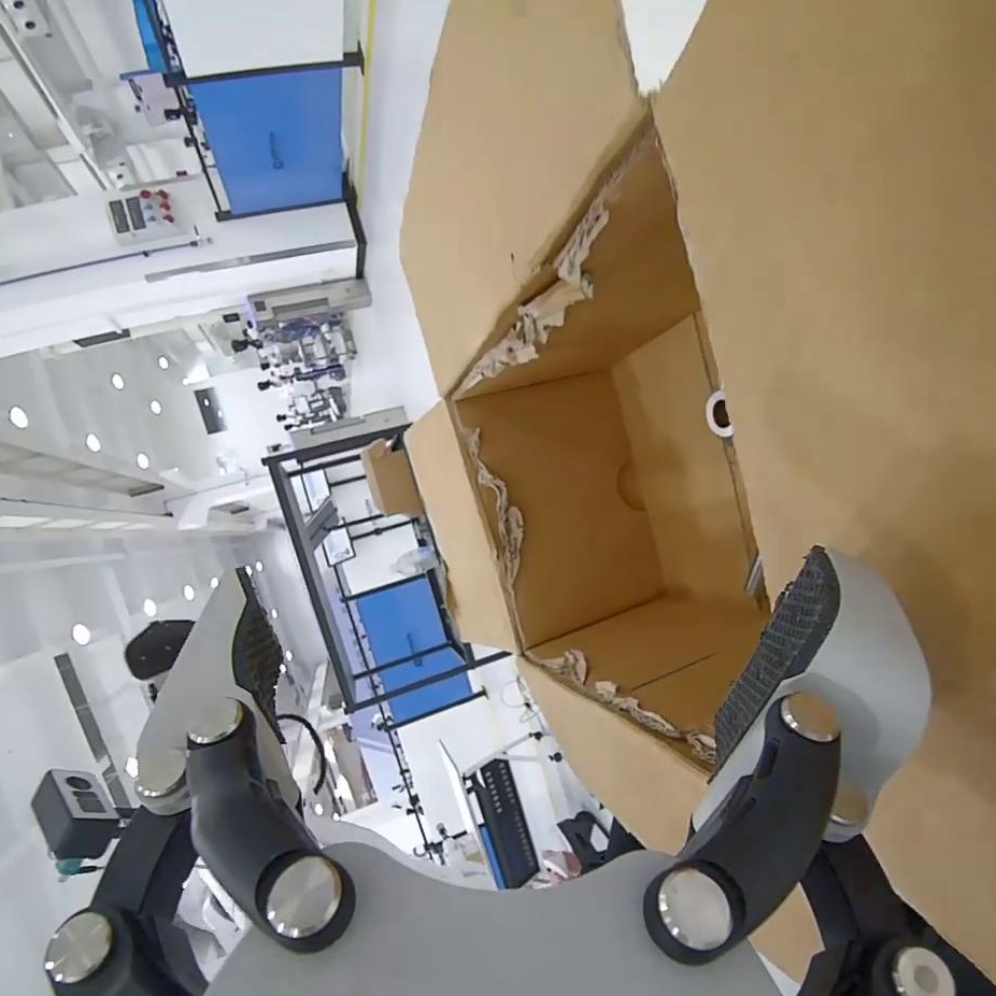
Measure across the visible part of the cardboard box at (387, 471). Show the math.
Physical span ≈ 23.1 cm
Endpoints: (378, 441), (401, 514)
Span in the image = √((401 - 378)² + (514 - 441)²) = 77 px
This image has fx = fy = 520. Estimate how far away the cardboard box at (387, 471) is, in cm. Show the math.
Distance from the camera = focal length × physical span / span in the image = 520 × 23.1 / 77 = 156.0 cm
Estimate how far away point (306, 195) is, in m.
3.933
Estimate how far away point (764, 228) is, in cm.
12.5
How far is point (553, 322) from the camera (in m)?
0.280
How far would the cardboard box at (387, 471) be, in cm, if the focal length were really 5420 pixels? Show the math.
Distance from the camera = focal length × physical span / span in the image = 5420 × 23.1 / 77 = 1626.0 cm
